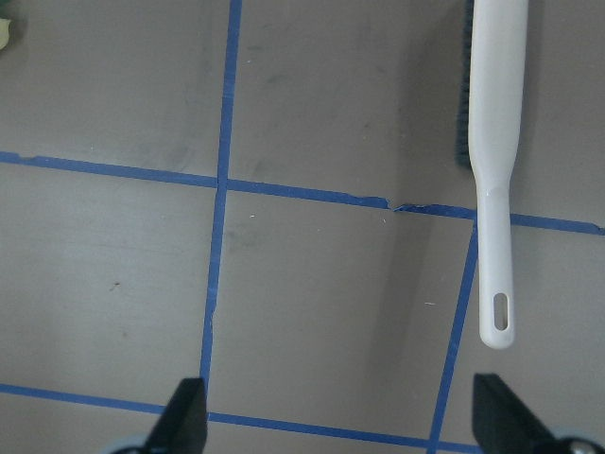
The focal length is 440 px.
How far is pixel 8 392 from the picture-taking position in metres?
0.45

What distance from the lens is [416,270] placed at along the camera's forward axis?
0.41 m

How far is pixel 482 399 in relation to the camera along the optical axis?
0.14 metres

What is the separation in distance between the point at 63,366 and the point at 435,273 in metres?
0.38

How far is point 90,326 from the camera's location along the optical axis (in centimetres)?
43.5

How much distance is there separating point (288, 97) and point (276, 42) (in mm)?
48

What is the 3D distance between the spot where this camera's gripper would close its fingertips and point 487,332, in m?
0.21

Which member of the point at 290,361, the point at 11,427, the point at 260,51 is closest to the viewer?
the point at 260,51

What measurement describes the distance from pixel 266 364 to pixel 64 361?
0.21 meters

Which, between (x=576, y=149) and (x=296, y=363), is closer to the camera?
(x=576, y=149)

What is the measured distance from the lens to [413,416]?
440mm

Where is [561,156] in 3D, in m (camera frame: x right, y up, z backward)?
(0.224, 0.060, -0.385)

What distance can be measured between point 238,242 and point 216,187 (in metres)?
0.06

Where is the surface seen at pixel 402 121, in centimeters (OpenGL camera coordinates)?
(8.3, 9.0, -38.5)

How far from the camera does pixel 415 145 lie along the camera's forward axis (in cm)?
38.9

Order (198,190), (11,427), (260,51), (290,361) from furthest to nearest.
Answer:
1. (11,427)
2. (290,361)
3. (198,190)
4. (260,51)

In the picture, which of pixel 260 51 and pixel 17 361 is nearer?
pixel 260 51

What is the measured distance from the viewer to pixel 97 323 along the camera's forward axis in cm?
43.4

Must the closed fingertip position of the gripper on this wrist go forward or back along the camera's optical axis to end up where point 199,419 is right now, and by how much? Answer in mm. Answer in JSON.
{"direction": "back", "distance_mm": 22}

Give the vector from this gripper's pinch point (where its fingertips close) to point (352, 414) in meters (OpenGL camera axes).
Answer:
(0.034, -0.133, -0.283)

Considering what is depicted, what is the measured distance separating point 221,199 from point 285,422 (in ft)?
0.78

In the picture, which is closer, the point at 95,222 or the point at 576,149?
the point at 576,149

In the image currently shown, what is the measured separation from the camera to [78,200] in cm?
41.0

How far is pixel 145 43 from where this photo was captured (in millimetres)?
380

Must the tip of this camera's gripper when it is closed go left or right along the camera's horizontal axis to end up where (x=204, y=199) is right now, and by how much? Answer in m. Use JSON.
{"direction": "left", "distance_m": 0.107}

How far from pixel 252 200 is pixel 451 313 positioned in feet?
0.71

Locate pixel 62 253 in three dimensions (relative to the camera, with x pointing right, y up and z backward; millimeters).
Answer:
(-236, -28, -421)
